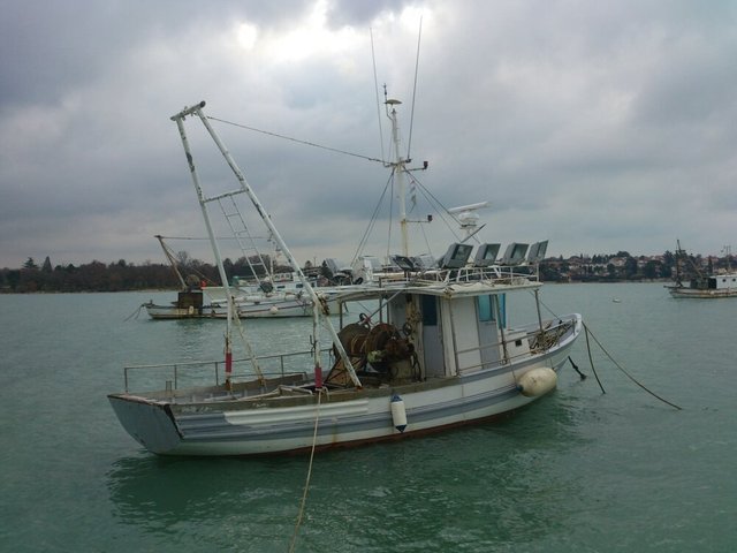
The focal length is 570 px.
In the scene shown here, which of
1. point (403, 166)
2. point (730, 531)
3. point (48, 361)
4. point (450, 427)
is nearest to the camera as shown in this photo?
point (730, 531)

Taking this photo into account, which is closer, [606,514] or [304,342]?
[606,514]

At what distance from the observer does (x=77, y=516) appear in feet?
31.3

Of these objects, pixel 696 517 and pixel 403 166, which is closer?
pixel 696 517

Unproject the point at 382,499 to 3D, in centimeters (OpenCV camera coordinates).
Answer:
(24, 376, 965)

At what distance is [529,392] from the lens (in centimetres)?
1325

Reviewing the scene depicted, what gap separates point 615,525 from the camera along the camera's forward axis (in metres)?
8.81

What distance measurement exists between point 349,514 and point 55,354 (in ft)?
95.3

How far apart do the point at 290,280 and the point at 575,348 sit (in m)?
33.2

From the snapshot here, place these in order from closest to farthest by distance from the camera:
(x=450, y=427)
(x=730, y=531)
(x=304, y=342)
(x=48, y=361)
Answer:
(x=730, y=531), (x=450, y=427), (x=48, y=361), (x=304, y=342)

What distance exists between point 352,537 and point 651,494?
532 centimetres

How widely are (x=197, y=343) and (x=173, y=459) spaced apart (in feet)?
89.3

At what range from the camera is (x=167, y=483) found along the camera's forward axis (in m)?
10.5

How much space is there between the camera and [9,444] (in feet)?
46.1

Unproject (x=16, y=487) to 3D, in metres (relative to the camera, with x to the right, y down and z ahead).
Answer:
(-6.75, 4.05, 10.97)

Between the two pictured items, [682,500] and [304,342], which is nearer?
[682,500]

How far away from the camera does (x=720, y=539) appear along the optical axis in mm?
8391

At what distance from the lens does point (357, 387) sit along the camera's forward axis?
1159 cm

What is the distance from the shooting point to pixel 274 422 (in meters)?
10.8

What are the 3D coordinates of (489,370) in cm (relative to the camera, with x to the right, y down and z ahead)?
(274, 211, 1289)

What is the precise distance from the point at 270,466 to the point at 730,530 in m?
7.69

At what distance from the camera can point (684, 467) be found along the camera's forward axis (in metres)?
11.2

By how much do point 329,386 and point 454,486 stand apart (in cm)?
355
